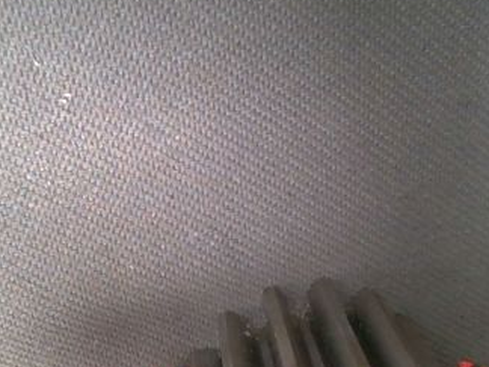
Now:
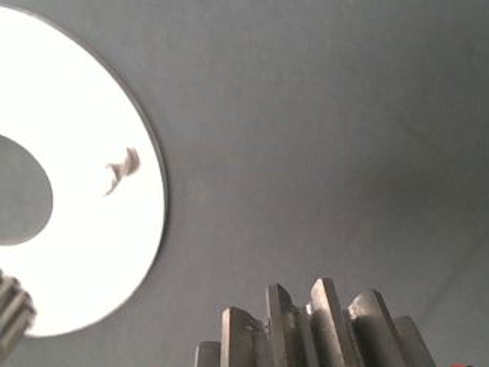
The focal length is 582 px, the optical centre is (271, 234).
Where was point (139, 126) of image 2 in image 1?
out of view
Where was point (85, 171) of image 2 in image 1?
out of view
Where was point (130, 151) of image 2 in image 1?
out of view
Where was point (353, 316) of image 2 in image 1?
on the gripper
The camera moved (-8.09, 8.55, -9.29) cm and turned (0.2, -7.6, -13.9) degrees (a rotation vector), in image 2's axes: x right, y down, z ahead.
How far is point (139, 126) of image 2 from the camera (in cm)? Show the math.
Match in image 1: out of view, so can't triangulate
Depth ≈ 21.0 cm
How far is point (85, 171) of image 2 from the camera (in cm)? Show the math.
Match in image 1: out of view, so can't triangulate
Depth ≈ 21.8 cm
